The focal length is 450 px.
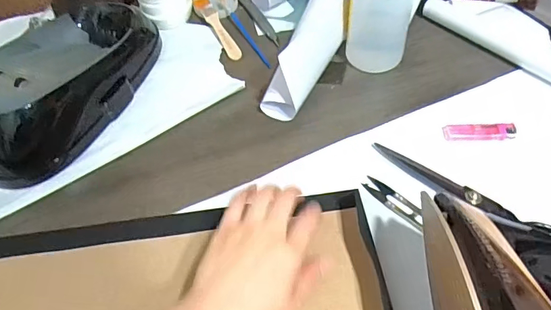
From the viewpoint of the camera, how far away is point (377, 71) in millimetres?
605

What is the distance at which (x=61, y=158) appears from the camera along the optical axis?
0.54 meters

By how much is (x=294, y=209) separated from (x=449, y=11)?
0.42m

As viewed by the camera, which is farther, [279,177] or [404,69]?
[404,69]

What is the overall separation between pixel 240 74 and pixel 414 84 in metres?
0.23

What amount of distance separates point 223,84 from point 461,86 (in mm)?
312

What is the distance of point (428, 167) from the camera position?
50.4 cm

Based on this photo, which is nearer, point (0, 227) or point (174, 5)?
point (0, 227)

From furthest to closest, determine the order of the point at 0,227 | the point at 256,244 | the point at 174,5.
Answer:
the point at 174,5 → the point at 0,227 → the point at 256,244

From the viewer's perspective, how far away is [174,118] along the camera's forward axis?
0.57 metres

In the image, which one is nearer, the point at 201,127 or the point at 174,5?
the point at 201,127

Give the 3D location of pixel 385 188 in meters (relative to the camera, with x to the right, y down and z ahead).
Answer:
(0.118, 0.036, 0.489)

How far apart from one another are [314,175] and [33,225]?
310 mm

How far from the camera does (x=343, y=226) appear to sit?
0.45m

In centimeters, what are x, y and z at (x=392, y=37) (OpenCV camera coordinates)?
(15.0, -15.1, 57.8)

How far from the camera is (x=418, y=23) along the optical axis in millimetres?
641

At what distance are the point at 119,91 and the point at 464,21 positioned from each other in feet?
1.56

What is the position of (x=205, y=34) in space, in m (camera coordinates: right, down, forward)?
(-0.104, -0.179, 0.658)

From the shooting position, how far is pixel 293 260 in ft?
1.18

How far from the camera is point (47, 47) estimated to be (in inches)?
22.68

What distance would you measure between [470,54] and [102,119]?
1.628ft

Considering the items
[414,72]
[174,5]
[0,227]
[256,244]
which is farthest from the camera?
[174,5]

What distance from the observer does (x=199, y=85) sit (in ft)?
1.98
